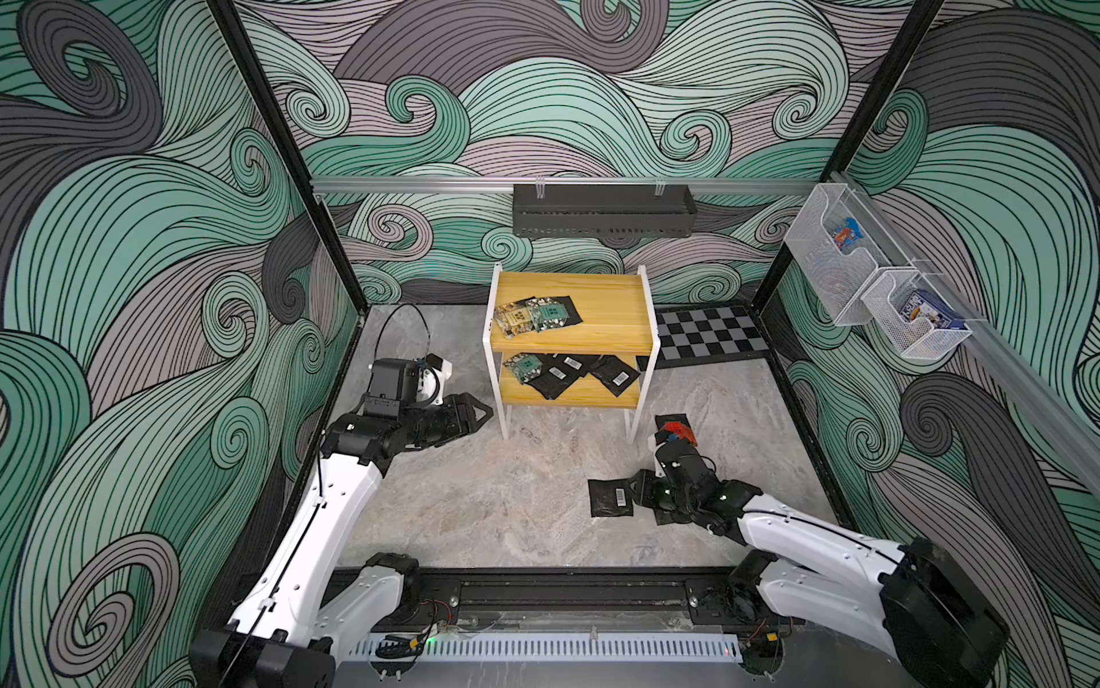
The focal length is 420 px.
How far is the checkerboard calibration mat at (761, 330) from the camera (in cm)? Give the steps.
Actual size ≈ 16.3 cm
Endpoints: (749, 304), (773, 355)
Size in pixels = √((773 − 749)² + (355 − 304)²) = 56 px
Distance = focal length × actual size / size in pixels = 420 × 16.3 / 56 = 122.2 cm
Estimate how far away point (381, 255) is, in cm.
117.3
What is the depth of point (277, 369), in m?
0.89
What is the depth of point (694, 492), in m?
0.65
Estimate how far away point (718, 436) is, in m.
0.97
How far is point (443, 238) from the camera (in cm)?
111.6
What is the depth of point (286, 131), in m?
0.88
